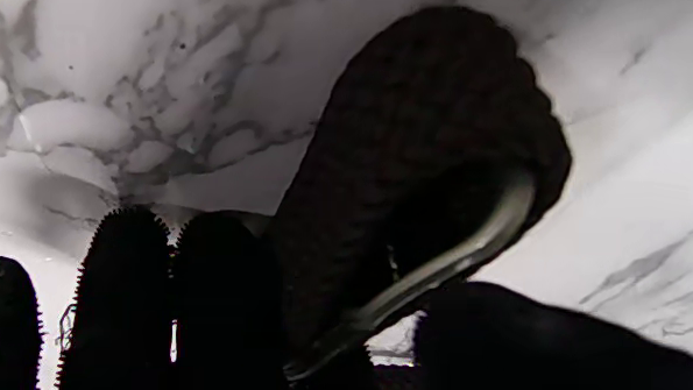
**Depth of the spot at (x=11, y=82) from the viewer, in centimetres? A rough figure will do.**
About 11 cm

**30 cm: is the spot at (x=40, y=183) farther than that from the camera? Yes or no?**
No

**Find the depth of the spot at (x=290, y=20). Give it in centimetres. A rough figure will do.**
About 11 cm

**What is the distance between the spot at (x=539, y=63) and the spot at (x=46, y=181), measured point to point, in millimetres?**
About 102 mm

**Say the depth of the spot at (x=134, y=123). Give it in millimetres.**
About 122 mm

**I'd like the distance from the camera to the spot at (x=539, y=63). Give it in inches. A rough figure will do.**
About 5 in

